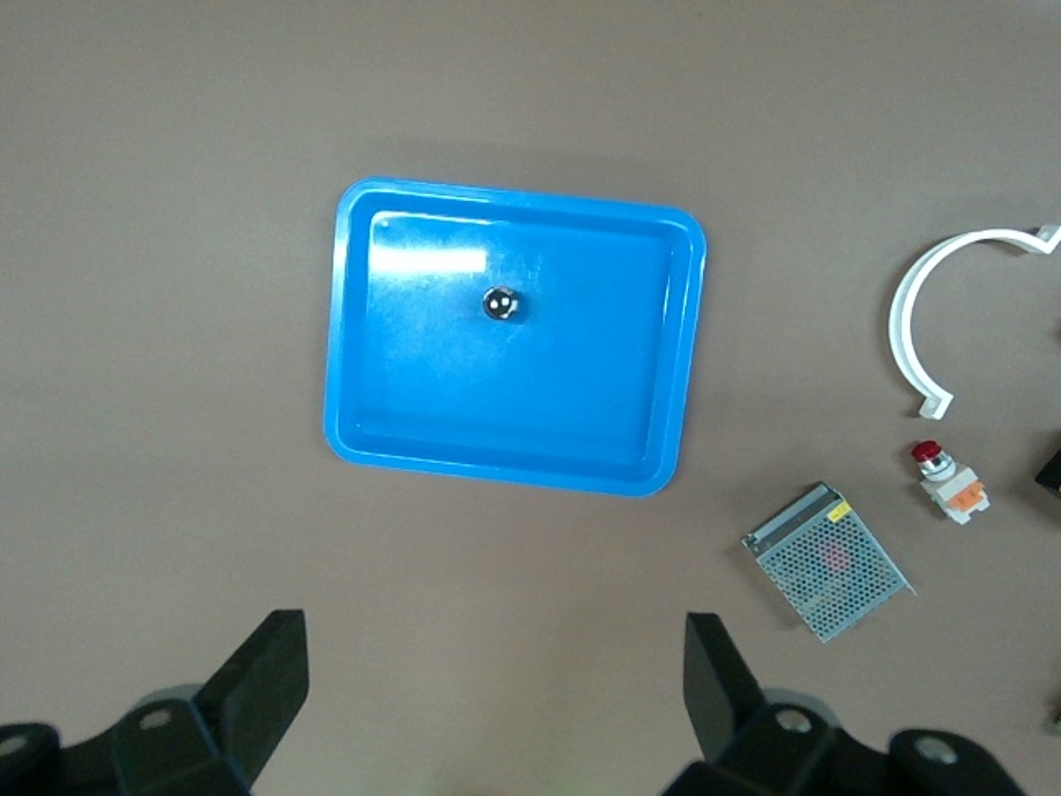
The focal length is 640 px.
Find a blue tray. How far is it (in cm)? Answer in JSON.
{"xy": [561, 393], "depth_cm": 62.1}
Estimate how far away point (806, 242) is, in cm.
59.4
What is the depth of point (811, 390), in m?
0.614
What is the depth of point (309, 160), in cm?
59.8
